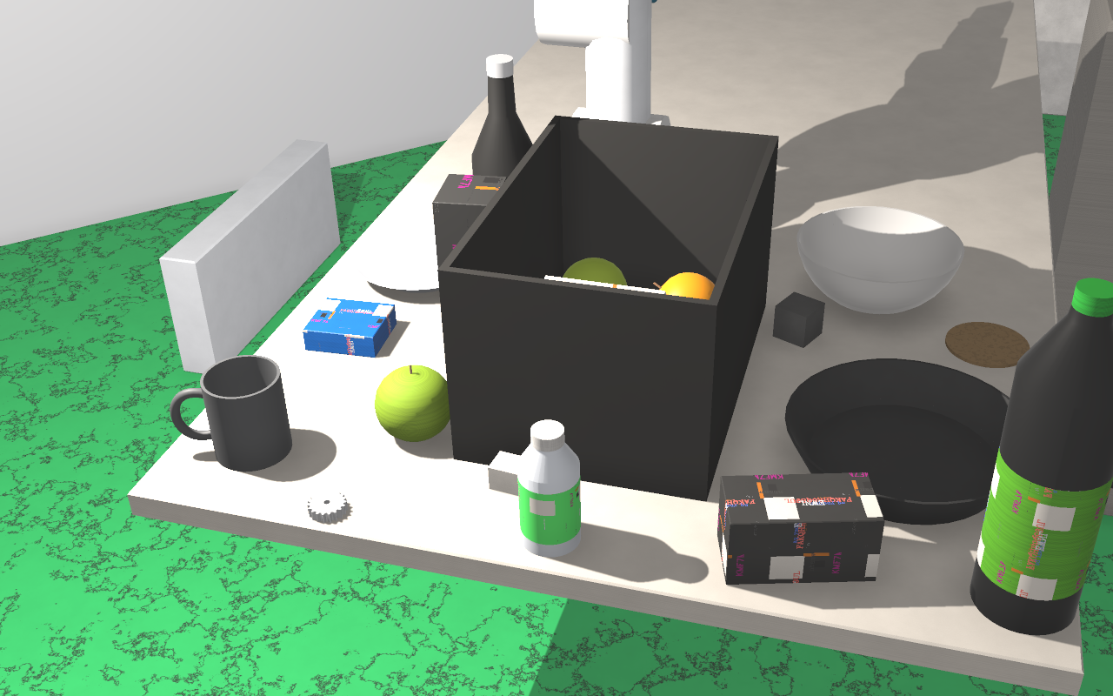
Tell me how far it is between the pan at 903,434 and the bottle at 1050,472. Tell me briefly.
0.32 m
Tell me how far it is between the bowl at 878,257 and the box at 349,327. Tell me briefly.
0.66 m
Edge to edge, how wide is the box at 349,327? Tell me briefly.
0.10 m wide.
please estimate depth for the pan at 903,434
Tell me briefly.
1.29 m from the camera.
